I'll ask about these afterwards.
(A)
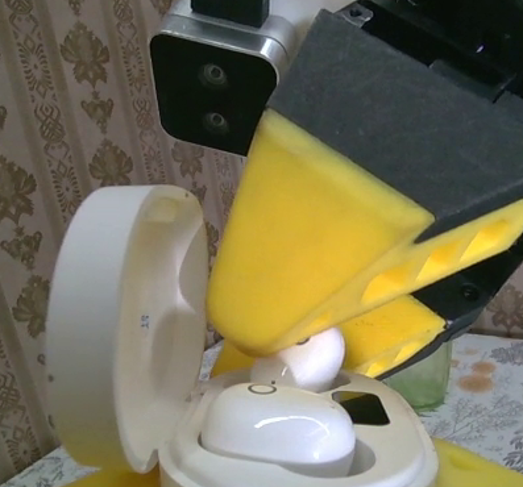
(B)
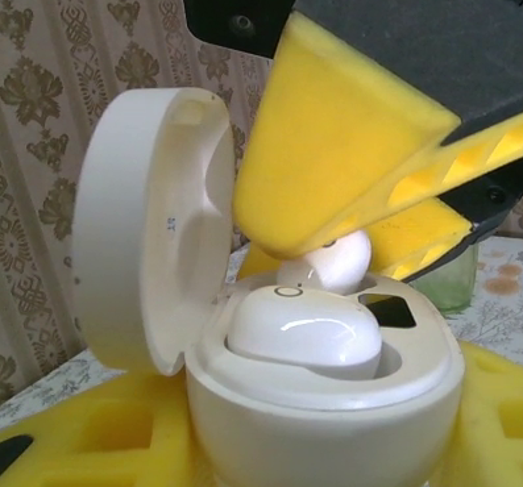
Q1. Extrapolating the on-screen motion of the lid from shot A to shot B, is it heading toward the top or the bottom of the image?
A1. the top

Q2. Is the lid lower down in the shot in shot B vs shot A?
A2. no

